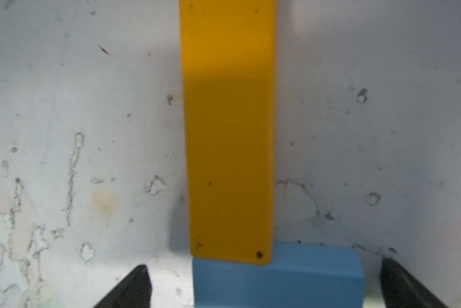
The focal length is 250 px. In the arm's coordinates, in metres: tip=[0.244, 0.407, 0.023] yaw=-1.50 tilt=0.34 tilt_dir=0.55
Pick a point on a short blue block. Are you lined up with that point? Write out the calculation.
Short blue block: at (297, 299)
Spot straight below the gripper: (258, 270)
Error right in the picture ≈ 0.015 m
Error up in the picture ≈ -0.003 m
Picture right, in the arm's axes = (cos(yaw), sin(yaw)) = (cos(-1.50), sin(-1.50)) = (0.071, -0.997)
Picture up, in the arm's axes = (-sin(yaw), cos(yaw)) = (0.997, 0.071)
Move = error right * picture right + error up * picture up = 0.015 * (0.071, -0.997) + (-0.003) * (0.997, 0.071) = (-0.002, -0.015) m
Target = tip + move = (0.244, 0.407) + (-0.002, -0.015) = (0.242, 0.392) m
Distance to move = sqrt((-0.002)^2 + (-0.015)^2) = 0.015 m
Lined up (within 0.02 m)? 0.015 < 0.02, so yes
